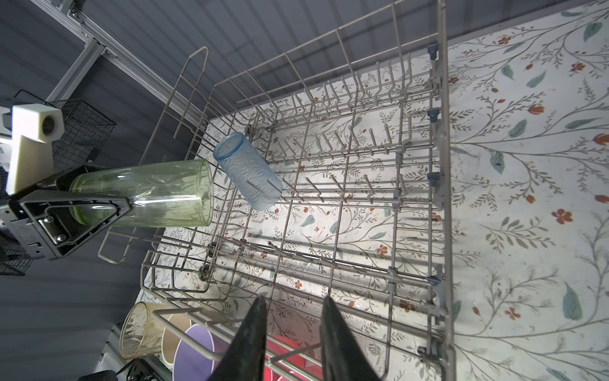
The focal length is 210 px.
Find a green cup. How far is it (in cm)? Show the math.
Position in the image: (168, 191)
Edge pixels: (140, 166), (143, 226)
Span in pixels = √((143 − 140)² + (226 − 166)²) = 60 px
Physical span ≈ 6.6 cm
Depth = focal length × physical span / span in pixels = 210 × 6.6 / 60 = 23.1 cm
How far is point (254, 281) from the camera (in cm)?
45.0
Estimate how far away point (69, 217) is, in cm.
22.4
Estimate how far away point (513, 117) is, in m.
0.319
